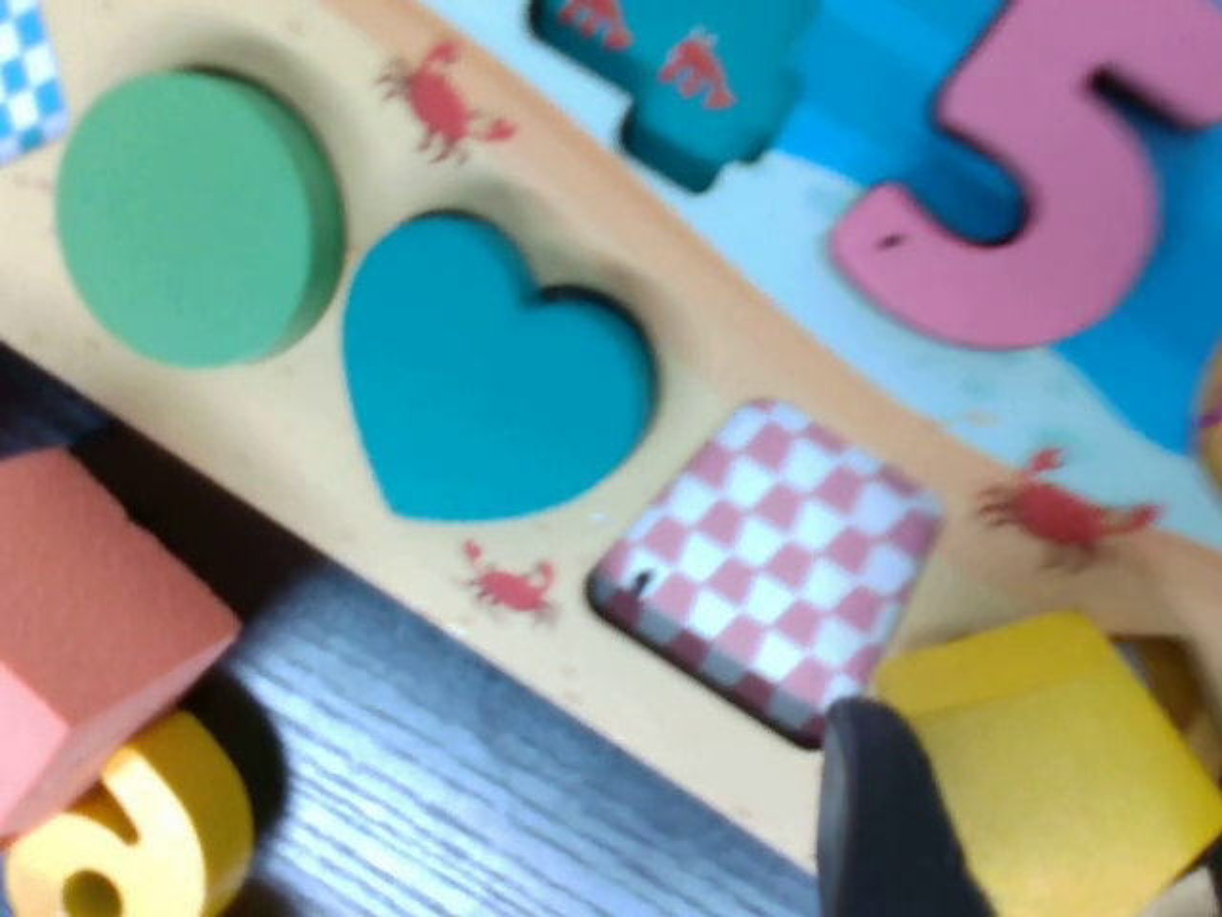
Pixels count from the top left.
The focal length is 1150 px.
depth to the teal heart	10.0 cm
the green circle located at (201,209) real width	2.7 cm
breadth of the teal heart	2.6 cm
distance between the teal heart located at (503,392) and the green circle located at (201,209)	3.2 cm
